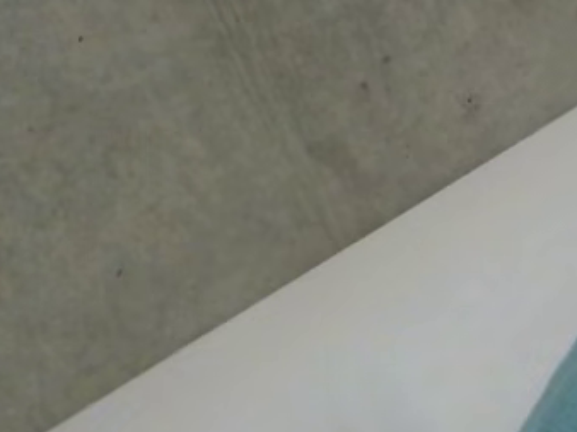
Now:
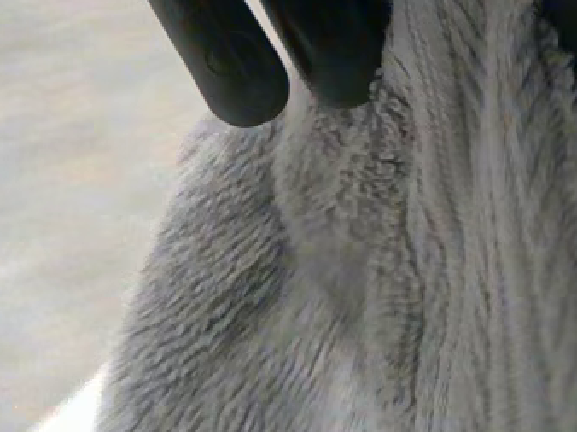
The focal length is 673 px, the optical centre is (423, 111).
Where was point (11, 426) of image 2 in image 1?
out of view
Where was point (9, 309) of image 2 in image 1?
out of view
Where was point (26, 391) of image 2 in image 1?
out of view
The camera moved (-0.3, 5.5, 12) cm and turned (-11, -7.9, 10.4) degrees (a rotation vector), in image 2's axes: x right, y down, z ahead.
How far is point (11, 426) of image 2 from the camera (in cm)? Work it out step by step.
Match in image 1: out of view, so can't triangulate
Depth ~ 56.9 cm
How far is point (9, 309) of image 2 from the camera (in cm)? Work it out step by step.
Match in image 1: out of view, so can't triangulate
Depth ~ 55.5 cm
